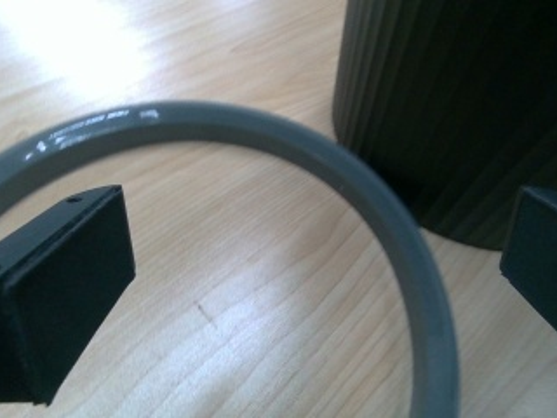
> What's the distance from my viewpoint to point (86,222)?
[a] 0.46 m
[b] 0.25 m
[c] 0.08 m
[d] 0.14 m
c
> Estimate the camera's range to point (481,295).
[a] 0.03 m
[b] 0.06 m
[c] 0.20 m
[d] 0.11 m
c
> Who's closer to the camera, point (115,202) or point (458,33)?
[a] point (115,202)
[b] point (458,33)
a
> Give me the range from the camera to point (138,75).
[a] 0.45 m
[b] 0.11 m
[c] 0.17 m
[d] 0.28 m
d
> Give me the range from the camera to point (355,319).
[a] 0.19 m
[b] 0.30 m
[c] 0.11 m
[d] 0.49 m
a
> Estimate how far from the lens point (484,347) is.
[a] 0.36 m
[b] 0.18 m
b
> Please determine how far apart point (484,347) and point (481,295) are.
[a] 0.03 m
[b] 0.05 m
a
